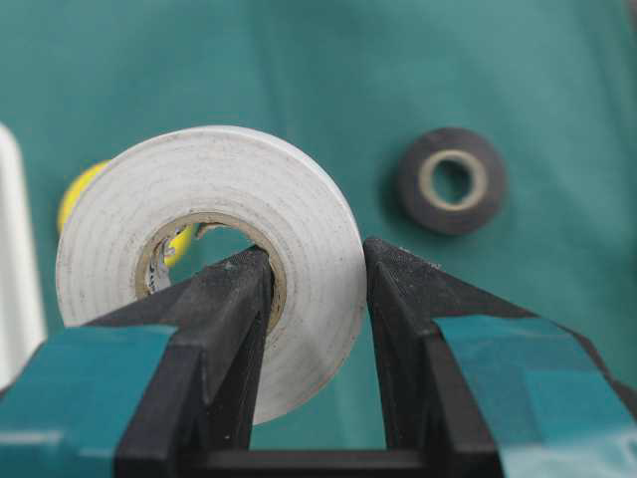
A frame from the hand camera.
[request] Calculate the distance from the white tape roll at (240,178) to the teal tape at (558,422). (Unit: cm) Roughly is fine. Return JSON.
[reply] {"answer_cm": 9}
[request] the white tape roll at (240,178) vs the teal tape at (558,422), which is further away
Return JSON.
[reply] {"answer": "white tape roll"}
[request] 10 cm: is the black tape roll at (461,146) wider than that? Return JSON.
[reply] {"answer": false}
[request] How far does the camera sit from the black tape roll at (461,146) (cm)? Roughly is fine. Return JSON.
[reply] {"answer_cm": 40}
